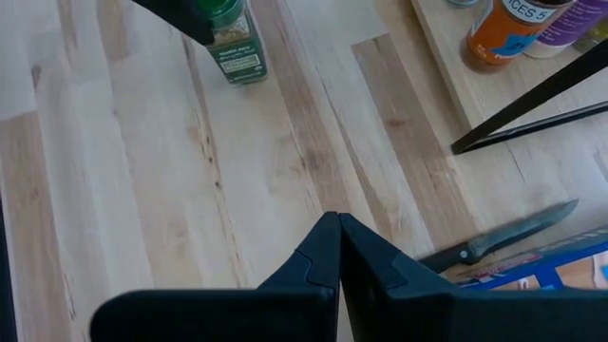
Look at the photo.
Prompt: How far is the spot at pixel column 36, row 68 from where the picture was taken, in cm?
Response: Roughly 35.2 centimetres.

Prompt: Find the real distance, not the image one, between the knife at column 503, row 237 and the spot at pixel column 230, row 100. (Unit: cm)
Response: About 29.9 centimetres, straight-line.

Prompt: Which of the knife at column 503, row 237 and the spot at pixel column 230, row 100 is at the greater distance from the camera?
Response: The spot at pixel column 230, row 100 is the farther one.

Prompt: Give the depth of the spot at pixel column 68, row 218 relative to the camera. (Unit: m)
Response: Estimated at 0.312 metres.

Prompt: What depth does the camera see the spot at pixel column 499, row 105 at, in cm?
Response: That's 26.1 centimetres.

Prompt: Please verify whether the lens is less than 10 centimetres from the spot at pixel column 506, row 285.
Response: no

